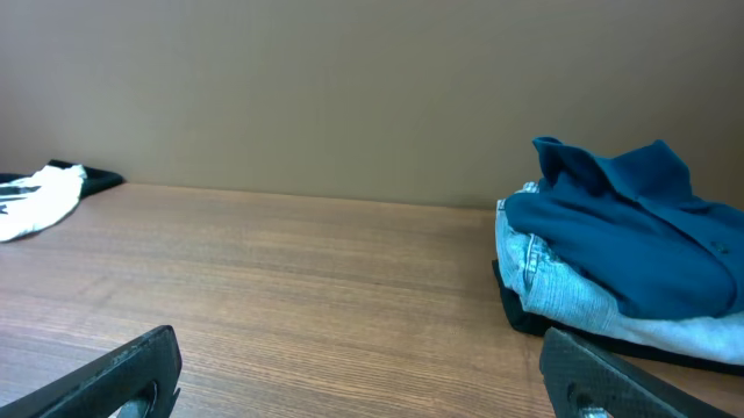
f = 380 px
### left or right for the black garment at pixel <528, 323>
right

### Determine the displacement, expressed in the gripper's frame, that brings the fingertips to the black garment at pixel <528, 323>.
right by 14.9 cm, down by 17.4 cm and forward by 20.5 cm

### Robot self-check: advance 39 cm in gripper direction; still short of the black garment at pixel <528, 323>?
no

